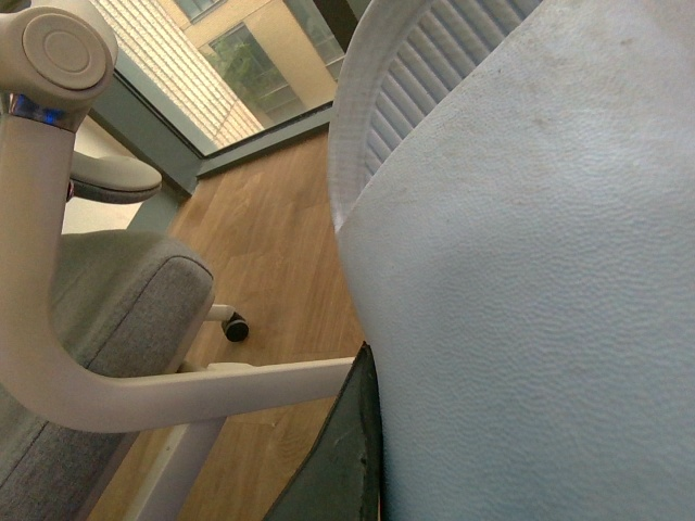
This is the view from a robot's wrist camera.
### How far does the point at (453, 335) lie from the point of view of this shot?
roughly 6.5 centimetres

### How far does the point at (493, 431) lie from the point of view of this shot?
roughly 6.1 centimetres

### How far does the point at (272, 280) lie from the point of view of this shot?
roughly 101.7 centimetres

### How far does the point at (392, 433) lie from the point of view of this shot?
roughly 7.0 centimetres

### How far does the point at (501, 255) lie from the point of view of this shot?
roughly 6.2 centimetres

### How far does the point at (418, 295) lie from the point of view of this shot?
roughly 6.9 centimetres

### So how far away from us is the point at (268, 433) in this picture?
roughly 78.7 centimetres

